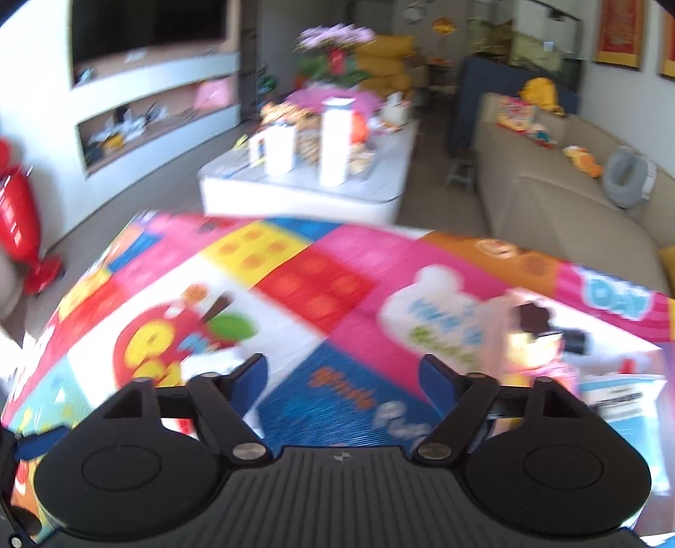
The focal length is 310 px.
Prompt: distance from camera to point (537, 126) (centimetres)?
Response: 144.2

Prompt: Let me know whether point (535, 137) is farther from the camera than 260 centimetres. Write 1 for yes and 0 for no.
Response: 0

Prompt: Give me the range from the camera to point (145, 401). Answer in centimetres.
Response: 6.9

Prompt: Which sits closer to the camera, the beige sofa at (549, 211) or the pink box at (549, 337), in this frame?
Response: pink box

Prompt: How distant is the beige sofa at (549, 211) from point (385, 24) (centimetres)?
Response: 556.1

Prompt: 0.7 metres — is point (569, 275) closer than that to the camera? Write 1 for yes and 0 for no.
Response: 1

